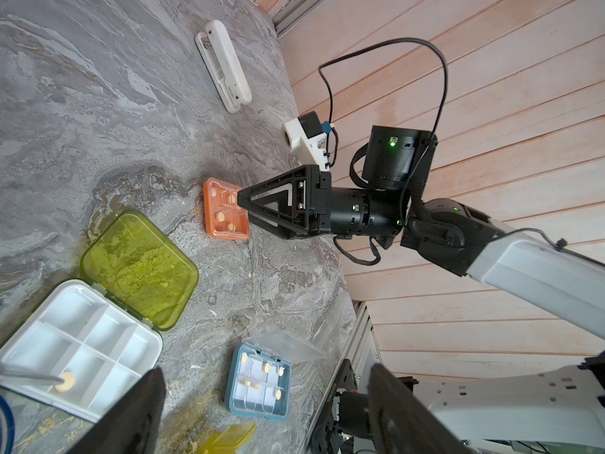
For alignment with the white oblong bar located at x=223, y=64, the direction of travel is left.
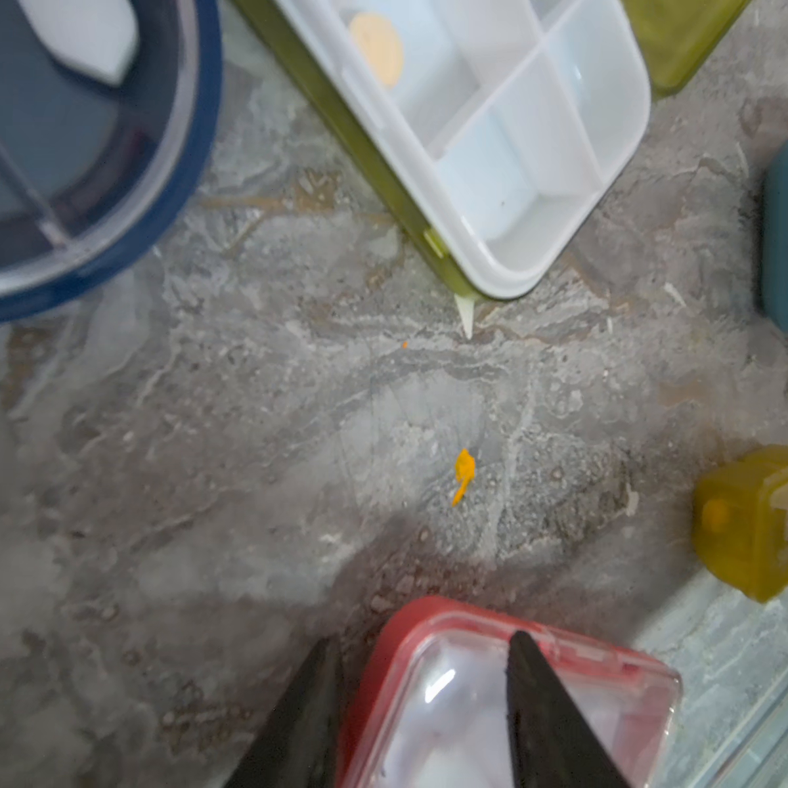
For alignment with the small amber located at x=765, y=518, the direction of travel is right.
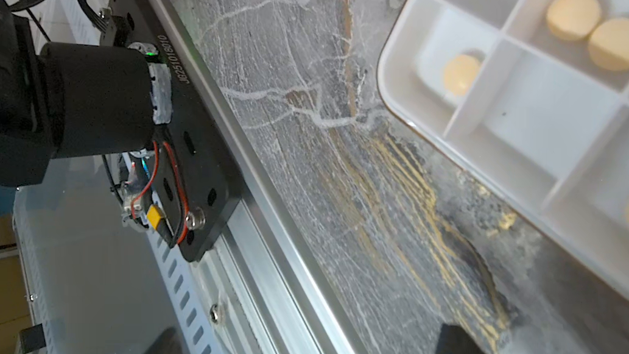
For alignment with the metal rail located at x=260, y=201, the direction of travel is left.
